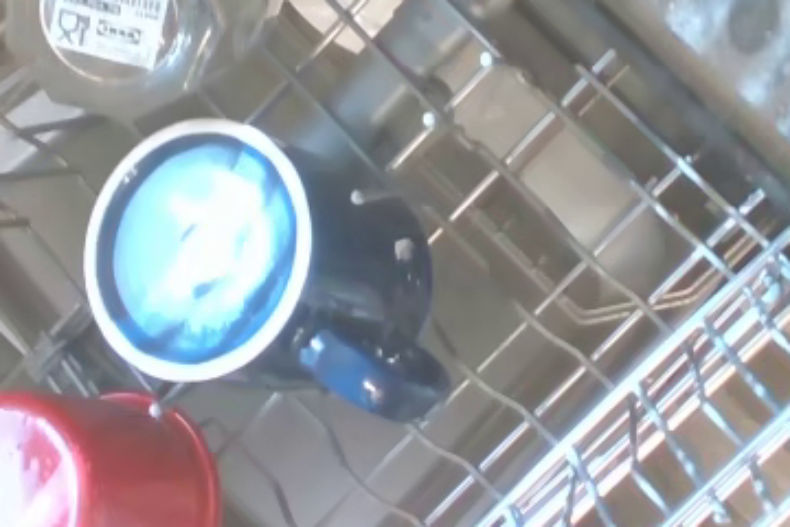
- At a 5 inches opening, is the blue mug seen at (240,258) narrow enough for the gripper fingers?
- Yep
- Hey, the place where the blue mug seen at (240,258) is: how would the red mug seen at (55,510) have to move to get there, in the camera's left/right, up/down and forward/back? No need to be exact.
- Right: 2 inches; up: 3 inches; back: 0 inches
